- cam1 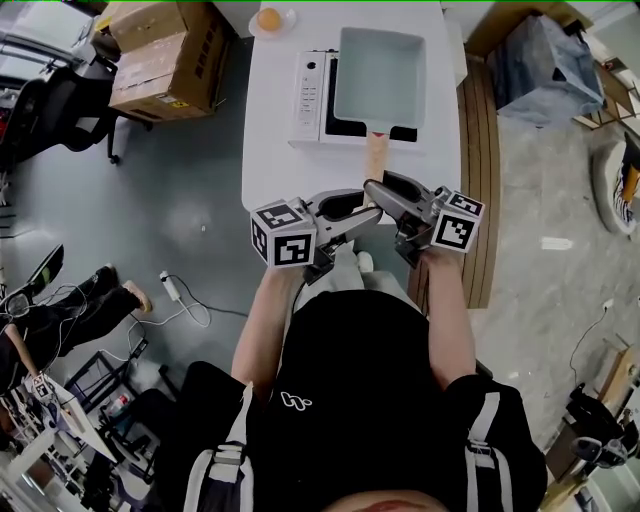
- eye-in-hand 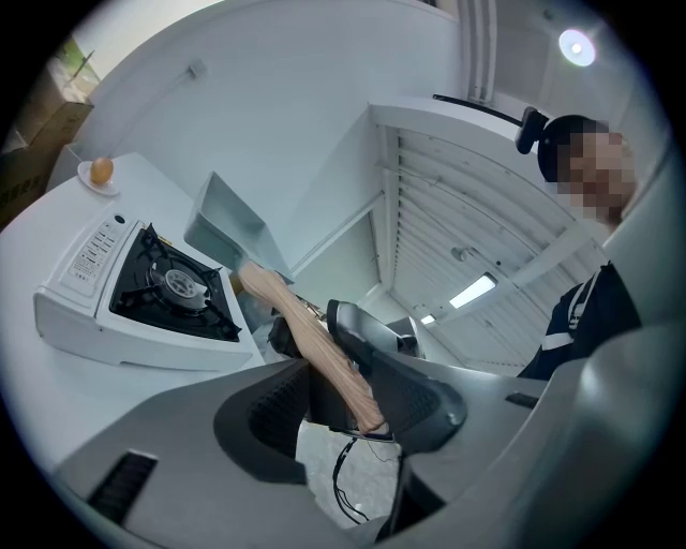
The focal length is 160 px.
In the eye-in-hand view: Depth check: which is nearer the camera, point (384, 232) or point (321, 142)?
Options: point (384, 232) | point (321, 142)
point (321, 142)
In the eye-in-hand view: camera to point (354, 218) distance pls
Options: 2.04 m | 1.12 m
2.04 m
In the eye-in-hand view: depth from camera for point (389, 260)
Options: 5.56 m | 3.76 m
3.76 m
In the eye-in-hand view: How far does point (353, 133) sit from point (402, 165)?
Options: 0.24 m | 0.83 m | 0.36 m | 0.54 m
0.83 m
